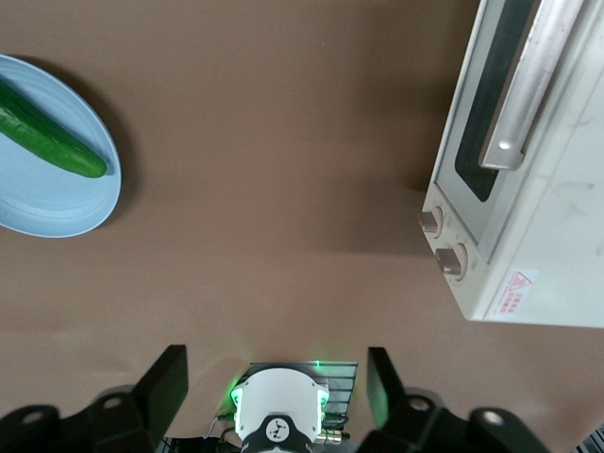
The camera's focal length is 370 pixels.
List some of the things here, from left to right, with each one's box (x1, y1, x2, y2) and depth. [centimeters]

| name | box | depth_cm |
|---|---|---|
| light blue plate | [0, 55, 121, 238] | 47.5 |
| green cucumber | [0, 80, 107, 178] | 39.0 |
| white toaster oven | [420, 0, 604, 327] | 27.4 |

